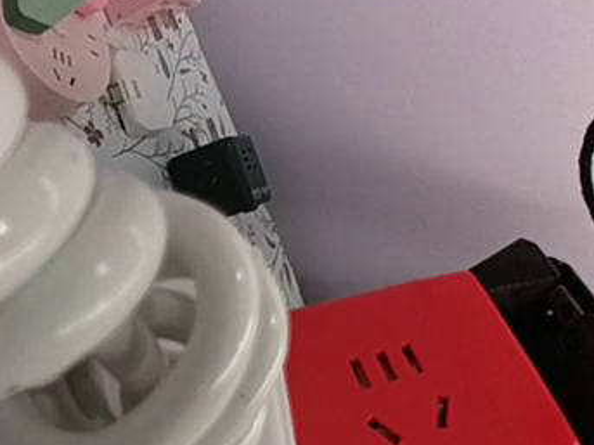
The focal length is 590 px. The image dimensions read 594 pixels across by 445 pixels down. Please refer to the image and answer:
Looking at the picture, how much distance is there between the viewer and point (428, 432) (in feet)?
0.369

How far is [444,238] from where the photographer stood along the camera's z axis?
660 millimetres

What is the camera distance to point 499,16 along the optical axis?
581 millimetres

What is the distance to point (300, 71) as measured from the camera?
2.108 ft

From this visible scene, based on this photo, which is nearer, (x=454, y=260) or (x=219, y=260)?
(x=219, y=260)

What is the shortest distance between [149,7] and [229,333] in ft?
1.370

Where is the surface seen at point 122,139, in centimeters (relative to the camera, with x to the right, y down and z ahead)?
(-12.1, -6.0, 39.8)

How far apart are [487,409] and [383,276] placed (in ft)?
1.879

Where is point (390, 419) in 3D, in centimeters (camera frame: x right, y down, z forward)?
(2.0, 3.9, 11.4)

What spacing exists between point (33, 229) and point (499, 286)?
15.6 cm

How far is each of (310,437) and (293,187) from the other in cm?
57.6

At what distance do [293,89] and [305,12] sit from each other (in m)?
0.087

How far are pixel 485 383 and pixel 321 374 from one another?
37mm

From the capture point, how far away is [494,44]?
0.590 meters

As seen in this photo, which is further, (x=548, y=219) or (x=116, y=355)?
(x=548, y=219)

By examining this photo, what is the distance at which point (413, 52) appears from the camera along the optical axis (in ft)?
2.009

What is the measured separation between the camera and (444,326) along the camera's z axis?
13.3cm

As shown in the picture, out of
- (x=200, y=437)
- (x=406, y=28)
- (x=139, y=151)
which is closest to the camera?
(x=200, y=437)

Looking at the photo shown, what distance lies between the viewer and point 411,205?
65.8cm

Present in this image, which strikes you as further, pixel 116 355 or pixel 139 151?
pixel 139 151

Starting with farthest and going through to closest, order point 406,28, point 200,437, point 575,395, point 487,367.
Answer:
point 406,28 > point 575,395 > point 487,367 > point 200,437

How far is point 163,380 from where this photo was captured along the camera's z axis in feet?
0.192

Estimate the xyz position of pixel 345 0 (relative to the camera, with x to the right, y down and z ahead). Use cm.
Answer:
(5.7, -23.9, 61.1)
